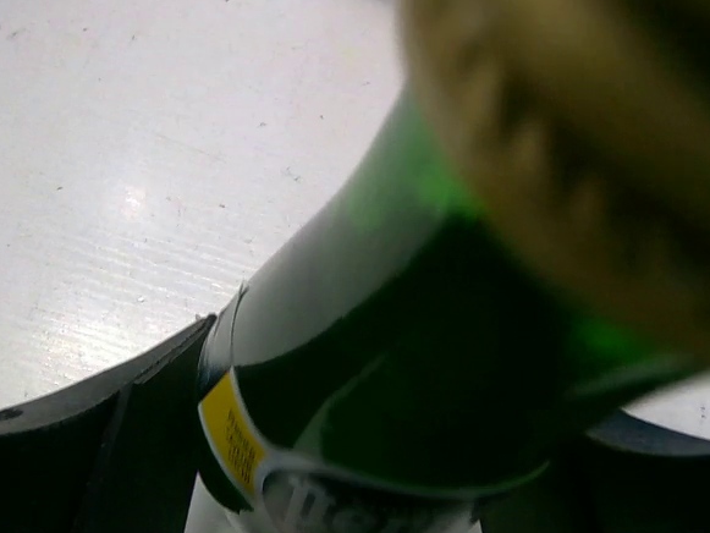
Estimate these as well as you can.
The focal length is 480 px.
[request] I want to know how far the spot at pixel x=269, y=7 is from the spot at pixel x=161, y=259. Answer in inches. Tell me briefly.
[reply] Around 6 inches.
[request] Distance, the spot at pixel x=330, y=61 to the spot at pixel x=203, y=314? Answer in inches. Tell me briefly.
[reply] They're about 6 inches apart.
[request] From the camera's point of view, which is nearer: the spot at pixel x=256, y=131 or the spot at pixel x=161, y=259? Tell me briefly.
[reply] The spot at pixel x=161, y=259, by the look of it.
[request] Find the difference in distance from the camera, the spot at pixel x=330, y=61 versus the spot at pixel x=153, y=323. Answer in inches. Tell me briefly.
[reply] I'd say 3 inches.
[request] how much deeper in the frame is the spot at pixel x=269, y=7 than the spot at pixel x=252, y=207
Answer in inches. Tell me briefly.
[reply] Close to 2 inches.
